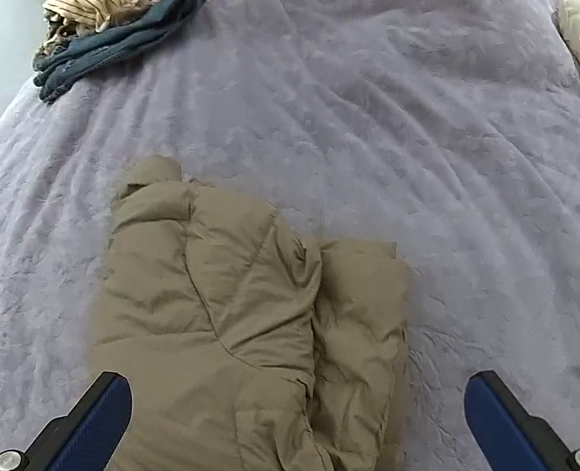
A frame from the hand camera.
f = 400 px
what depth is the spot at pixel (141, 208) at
roughly 39.9 centimetres
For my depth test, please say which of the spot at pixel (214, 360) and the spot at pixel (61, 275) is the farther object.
the spot at pixel (61, 275)
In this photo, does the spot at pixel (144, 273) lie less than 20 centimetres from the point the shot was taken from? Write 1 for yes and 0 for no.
0
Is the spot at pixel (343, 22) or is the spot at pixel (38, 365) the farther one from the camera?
the spot at pixel (343, 22)
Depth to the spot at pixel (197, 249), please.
roughly 36.0 centimetres
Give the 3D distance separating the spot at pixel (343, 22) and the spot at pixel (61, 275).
roughly 72.1 centimetres
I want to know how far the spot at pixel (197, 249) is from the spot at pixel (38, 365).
roughly 30.1 centimetres
